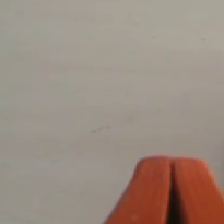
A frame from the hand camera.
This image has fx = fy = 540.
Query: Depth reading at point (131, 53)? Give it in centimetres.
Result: about 45.5 centimeters
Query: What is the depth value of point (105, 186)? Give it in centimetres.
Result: about 35.0 centimeters
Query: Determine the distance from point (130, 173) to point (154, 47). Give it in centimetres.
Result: about 14.4 centimeters
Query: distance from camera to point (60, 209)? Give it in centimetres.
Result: about 33.6 centimeters
